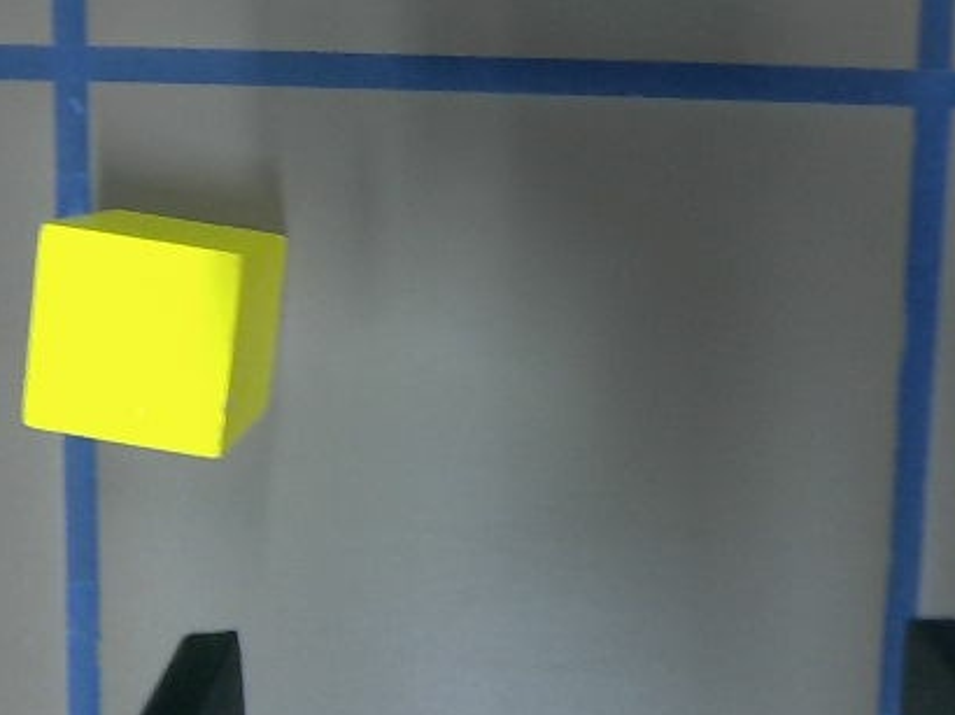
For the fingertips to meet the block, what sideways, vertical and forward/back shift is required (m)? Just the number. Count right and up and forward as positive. -0.090, 0.036, 0.100
